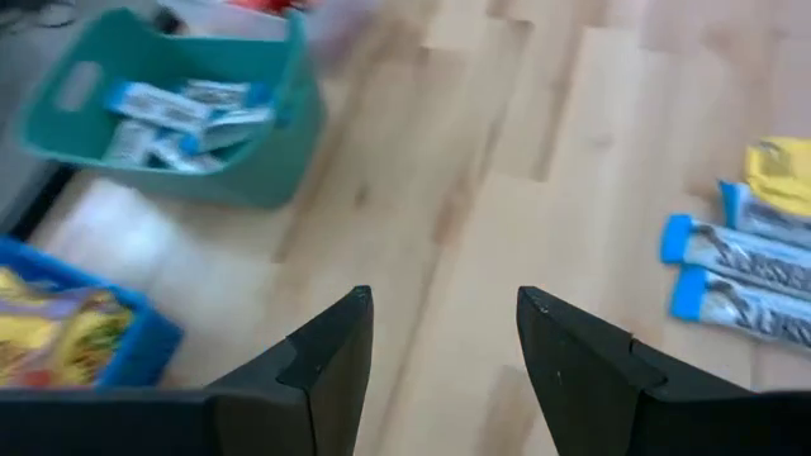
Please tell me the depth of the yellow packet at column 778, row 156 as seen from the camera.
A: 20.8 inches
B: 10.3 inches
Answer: B: 10.3 inches
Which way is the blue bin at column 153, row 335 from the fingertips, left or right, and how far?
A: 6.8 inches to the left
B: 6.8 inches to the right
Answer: A: 6.8 inches to the left
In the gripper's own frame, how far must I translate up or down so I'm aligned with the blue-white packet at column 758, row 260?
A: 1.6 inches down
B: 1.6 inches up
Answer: A: 1.6 inches down
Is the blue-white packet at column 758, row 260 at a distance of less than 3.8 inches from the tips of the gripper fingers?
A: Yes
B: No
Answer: B: No
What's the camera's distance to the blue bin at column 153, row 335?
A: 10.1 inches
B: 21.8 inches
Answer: A: 10.1 inches
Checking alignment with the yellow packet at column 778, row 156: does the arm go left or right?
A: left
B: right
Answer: B: right
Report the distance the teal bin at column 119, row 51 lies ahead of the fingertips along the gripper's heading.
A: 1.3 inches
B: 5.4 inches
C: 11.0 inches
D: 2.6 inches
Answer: C: 11.0 inches
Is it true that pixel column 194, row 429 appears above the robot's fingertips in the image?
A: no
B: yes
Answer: A: no
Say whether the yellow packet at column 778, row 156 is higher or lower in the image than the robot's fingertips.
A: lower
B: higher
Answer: B: higher
